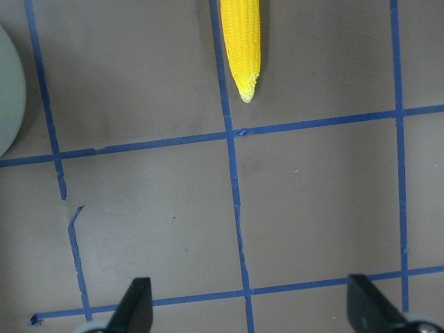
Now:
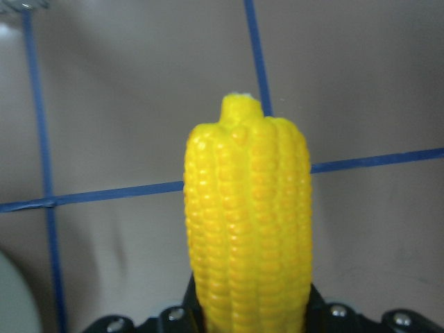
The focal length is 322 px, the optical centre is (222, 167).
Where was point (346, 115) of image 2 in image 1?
out of view
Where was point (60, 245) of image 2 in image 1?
[36, 13]
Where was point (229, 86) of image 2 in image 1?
out of view
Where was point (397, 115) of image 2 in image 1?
out of view
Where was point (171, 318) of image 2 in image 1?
on the gripper
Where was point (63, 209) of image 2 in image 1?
out of view
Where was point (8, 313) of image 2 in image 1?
[1, 55]
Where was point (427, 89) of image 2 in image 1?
out of view
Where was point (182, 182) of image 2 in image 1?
out of view
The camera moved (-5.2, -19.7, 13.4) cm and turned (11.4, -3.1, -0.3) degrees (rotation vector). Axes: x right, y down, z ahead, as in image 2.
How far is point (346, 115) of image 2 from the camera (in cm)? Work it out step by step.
Match in image 1: out of view, so can't triangulate
Depth by eye ≈ 32.5 cm
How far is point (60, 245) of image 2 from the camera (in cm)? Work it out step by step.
Match in image 1: (36, 13)
Lens distortion: small
With the camera's turn undone = (36, 13) rotated by (-11.4, 3.1, 0.3) degrees = (71, 88)
Parallax in y = 88 − 245 = -157 px
Pixels from centre = 88 − 167 = -79 px
Depth = (focal length × move down − pixels from centre × move ahead) / parallax = (322 × (-19.7) − (-79) × 13.4) / (-157) = (-6343.4 − (-1058.6)) / (-157) = -5284.8 / (-157) = 33.7 cm
